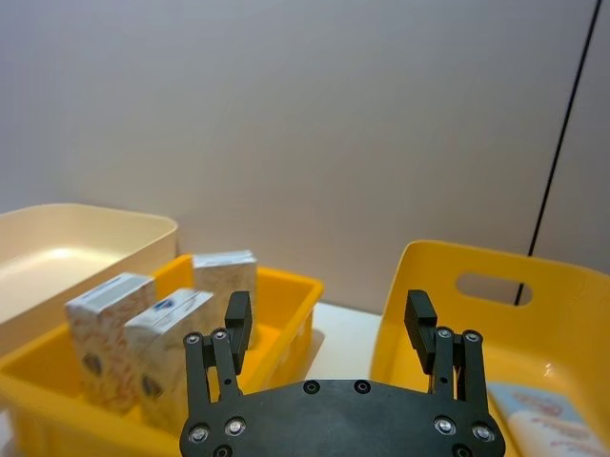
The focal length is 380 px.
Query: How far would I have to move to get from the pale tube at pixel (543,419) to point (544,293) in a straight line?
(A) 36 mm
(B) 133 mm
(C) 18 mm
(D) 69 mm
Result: (B) 133 mm
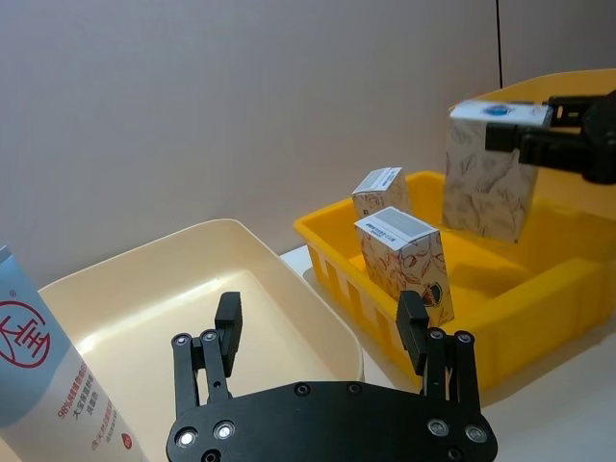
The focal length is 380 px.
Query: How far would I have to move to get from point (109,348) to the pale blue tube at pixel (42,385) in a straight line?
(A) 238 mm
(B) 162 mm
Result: (A) 238 mm
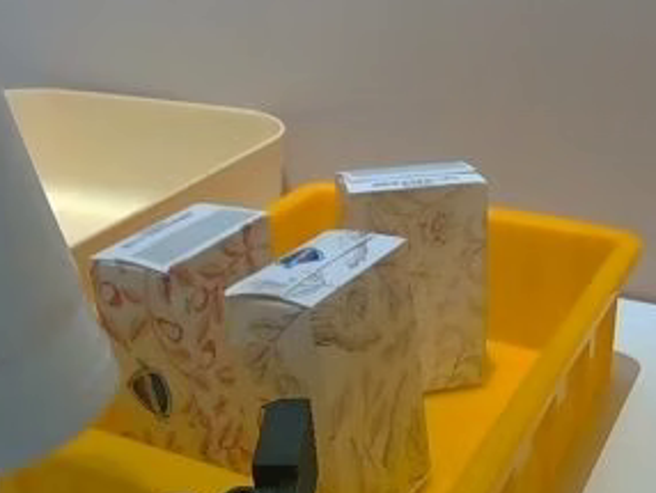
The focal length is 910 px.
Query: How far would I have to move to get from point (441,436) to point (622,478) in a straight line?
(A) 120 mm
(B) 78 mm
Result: (B) 78 mm
